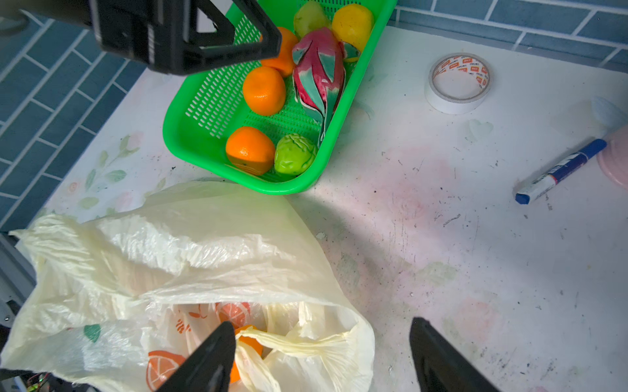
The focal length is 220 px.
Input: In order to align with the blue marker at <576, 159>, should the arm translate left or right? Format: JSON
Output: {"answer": "right"}
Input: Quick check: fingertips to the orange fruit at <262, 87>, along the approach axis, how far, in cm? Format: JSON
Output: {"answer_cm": 35.1}
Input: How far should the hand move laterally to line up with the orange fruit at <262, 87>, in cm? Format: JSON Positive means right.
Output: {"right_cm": -9.0}
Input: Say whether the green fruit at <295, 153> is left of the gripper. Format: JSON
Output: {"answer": true}
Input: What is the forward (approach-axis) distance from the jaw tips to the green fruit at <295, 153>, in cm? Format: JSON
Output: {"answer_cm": 24.1}
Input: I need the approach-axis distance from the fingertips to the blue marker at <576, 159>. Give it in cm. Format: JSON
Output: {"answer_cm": 22.0}
